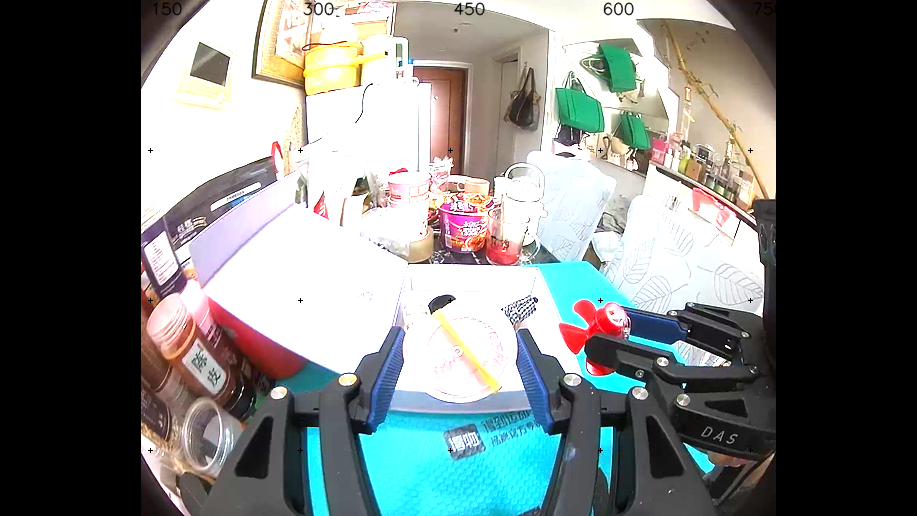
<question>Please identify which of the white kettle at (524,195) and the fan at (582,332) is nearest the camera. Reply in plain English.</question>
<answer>The fan is nearer the lens.</answer>
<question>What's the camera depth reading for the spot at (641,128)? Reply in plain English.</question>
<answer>Roughly 1575 millimetres from the viewpoint.</answer>
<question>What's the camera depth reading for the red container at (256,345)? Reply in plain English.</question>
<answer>About 211 millimetres.</answer>
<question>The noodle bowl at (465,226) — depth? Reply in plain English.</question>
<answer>Roughly 514 millimetres.</answer>
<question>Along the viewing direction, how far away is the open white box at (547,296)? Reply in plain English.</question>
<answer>The depth is 355 millimetres.</answer>
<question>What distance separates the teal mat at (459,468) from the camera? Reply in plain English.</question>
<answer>192 millimetres, roughly.</answer>
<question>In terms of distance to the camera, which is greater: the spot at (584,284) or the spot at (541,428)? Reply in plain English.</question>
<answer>The spot at (584,284) is further away.</answer>
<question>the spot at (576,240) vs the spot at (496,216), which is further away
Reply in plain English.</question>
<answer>I think the spot at (576,240).</answer>
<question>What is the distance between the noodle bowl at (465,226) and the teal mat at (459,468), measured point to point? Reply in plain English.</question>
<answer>They're about 440 millimetres apart.</answer>
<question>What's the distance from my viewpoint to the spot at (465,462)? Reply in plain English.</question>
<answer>It's roughly 198 millimetres from the lens.</answer>
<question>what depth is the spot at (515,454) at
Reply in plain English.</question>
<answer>204 millimetres, roughly.</answer>
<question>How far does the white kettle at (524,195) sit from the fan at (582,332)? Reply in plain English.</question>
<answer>Around 448 millimetres, point to point.</answer>
